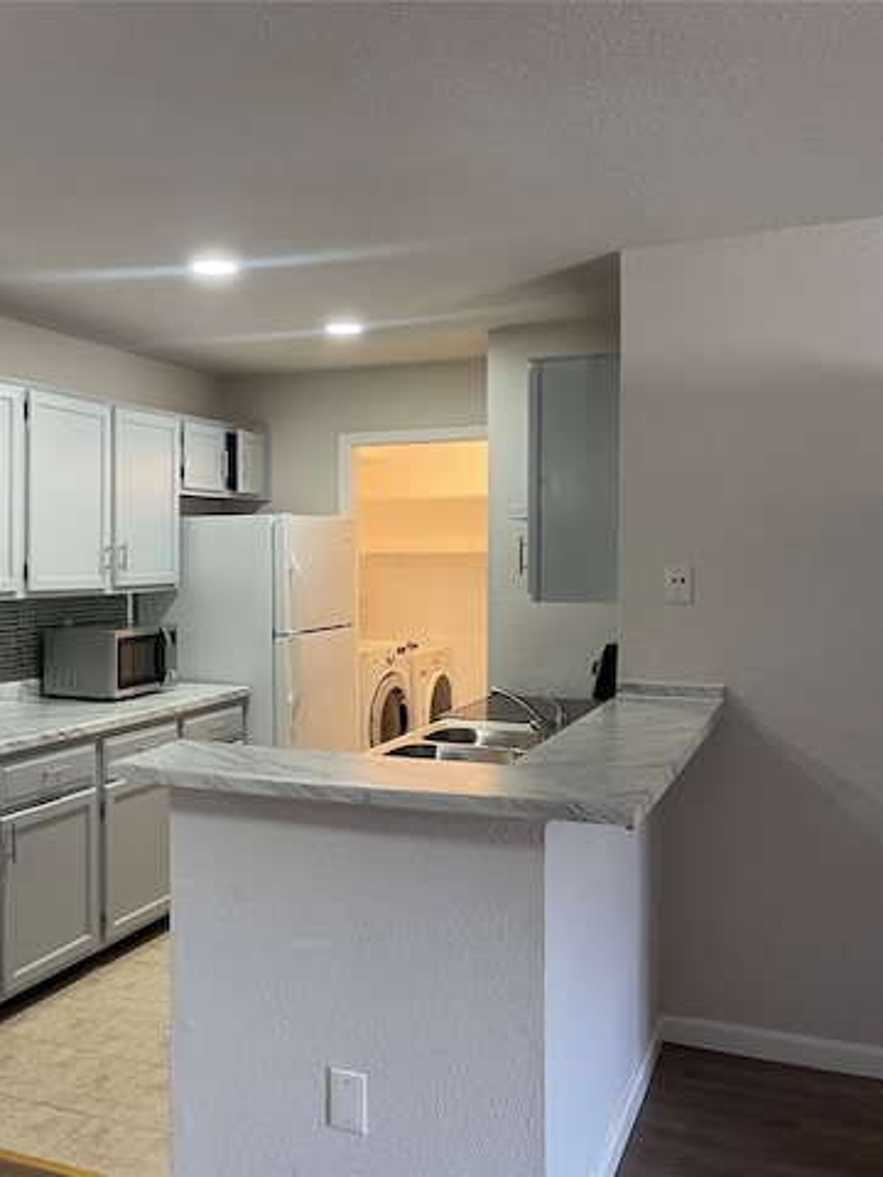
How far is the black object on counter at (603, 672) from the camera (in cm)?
401.0
